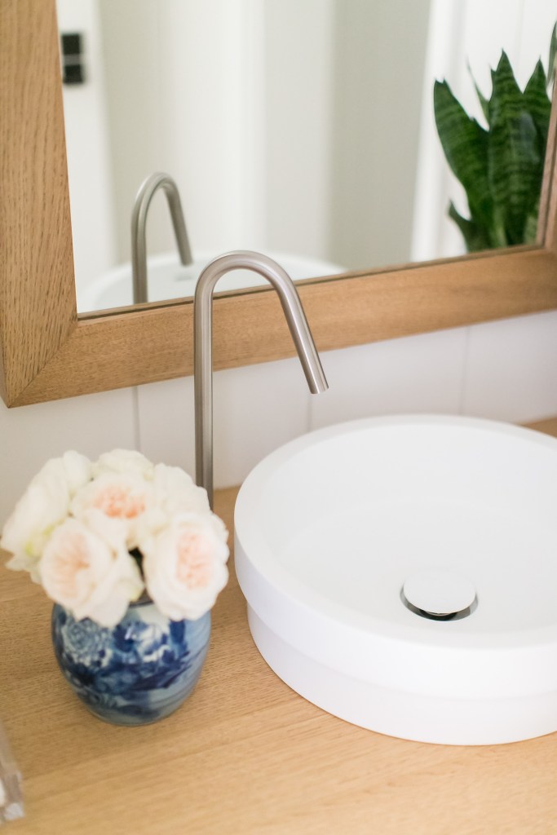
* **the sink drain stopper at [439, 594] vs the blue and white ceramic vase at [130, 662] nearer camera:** the blue and white ceramic vase
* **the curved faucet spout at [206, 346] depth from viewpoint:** 1147 mm
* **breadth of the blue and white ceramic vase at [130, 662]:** 112 mm
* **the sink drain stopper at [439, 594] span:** 69 mm
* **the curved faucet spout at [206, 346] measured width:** 114 mm
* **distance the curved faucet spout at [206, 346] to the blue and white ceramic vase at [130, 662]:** 278 mm
